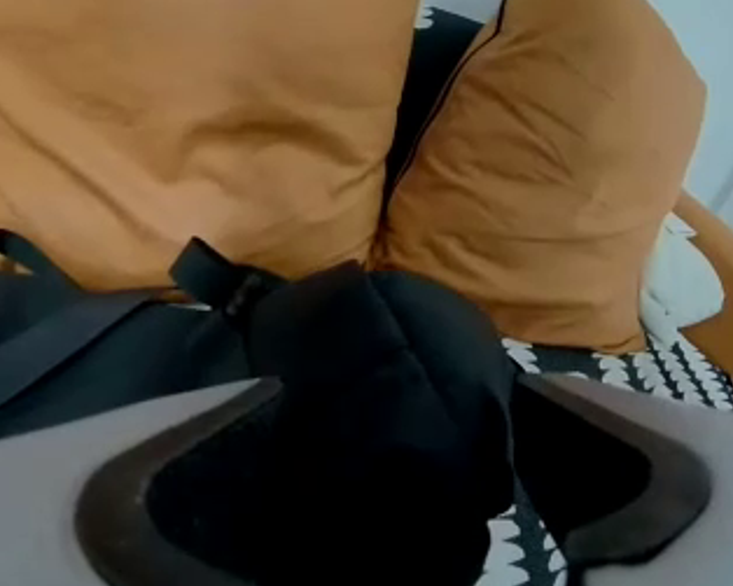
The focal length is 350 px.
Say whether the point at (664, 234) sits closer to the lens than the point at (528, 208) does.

Nope.

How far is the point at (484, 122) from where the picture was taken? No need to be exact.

The depth is 13 inches.

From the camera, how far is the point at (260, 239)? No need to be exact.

I'd estimate 12 inches.

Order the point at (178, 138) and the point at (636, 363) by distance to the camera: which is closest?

It looks like the point at (178, 138) is nearer.

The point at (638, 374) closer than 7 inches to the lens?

Nope.

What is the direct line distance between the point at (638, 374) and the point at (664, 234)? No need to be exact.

Around 9 inches, point to point.

